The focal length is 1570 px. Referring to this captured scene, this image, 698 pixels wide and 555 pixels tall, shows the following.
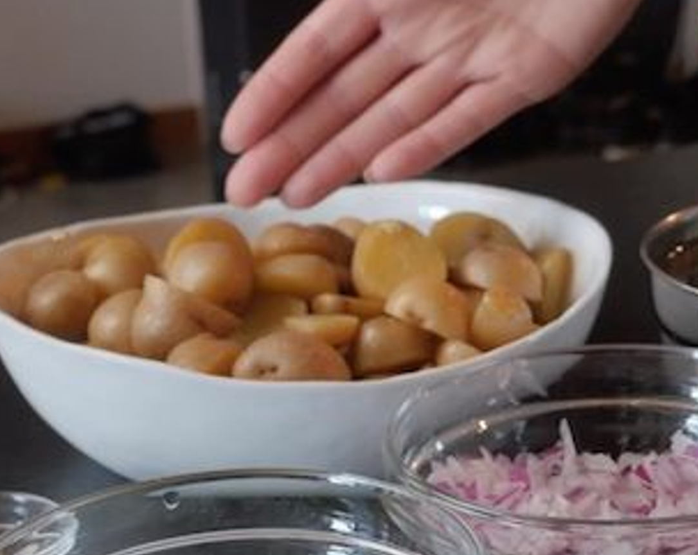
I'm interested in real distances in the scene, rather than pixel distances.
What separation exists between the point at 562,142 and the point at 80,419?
2057 mm

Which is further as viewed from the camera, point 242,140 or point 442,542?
point 242,140

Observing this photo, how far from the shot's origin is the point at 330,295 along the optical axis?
26.6 inches

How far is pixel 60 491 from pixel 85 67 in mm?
2389

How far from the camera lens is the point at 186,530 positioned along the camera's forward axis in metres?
0.54

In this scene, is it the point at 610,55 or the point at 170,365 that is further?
the point at 610,55

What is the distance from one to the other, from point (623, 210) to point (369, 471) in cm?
41

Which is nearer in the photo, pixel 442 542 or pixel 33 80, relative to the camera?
pixel 442 542

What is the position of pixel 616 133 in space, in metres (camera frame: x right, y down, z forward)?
(0.44, -0.23, 2.57)

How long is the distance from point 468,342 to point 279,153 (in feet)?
0.63

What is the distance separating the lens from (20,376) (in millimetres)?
648

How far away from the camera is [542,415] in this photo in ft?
2.01

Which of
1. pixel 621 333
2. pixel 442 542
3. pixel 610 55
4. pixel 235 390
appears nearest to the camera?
pixel 442 542

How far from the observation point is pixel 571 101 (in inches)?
102

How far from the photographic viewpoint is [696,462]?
1.84 ft

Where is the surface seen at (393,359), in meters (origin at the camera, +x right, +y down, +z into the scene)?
(0.02, 0.03, 0.63)

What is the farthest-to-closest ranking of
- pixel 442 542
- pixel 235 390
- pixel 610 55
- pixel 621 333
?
pixel 610 55 → pixel 621 333 → pixel 235 390 → pixel 442 542

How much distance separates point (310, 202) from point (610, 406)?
22 centimetres

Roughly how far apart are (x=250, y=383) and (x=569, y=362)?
0.43 feet

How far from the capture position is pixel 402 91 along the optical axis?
2.71 ft

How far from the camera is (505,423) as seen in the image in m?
0.60

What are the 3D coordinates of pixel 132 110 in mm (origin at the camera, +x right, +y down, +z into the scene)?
(-406, -314, 2934)

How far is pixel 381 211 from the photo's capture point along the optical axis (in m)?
0.82
